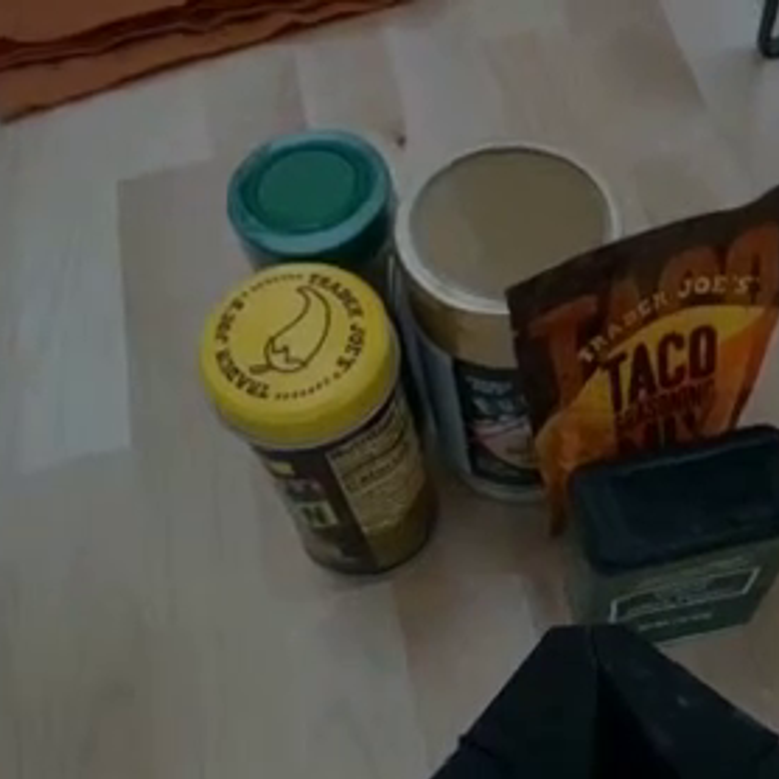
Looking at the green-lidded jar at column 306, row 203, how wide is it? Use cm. approximately 4.7 cm
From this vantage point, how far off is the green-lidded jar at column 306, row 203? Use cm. approximately 24.4 cm
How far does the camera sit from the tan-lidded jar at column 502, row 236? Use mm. approximately 235 mm
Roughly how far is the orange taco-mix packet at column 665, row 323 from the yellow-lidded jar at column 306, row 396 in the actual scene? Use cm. approximately 9.5 cm
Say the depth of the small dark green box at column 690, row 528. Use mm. approximately 229 mm
